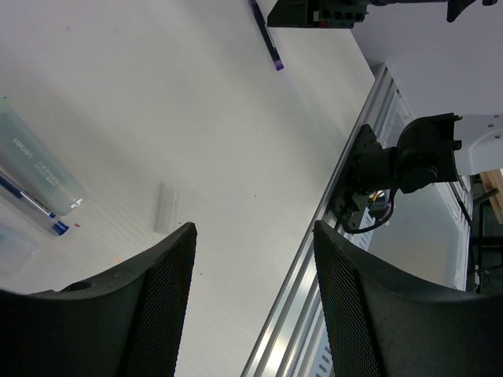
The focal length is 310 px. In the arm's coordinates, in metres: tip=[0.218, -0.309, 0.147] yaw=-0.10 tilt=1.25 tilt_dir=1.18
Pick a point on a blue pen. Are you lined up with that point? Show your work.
Blue pen: pixel (58, 227)
Going straight down, the gripper lands at: (142, 245)
Gap right in the picture ≈ -0.061 m
Gap up in the picture ≈ 0.009 m
Picture right, in the arm's axes = (cos(yaw), sin(yaw)) = (cos(-0.10), sin(-0.10)) = (0.995, -0.100)
Picture up, in the arm's axes = (-sin(yaw), cos(yaw)) = (0.100, 0.995)
Move = gap right × picture right + gap up × picture up = -0.061 × (0.995, -0.100) + 0.009 × (0.100, 0.995) = (-0.060, 0.015) m
Target = tip + move = (0.218, -0.309) + (-0.060, 0.015) = (0.158, -0.294) m
Length of the move = √((-0.060)² + 0.015²) = 0.062 m
Lined up (within 0.02 m)? 0.062 ≥ 0.02, so no
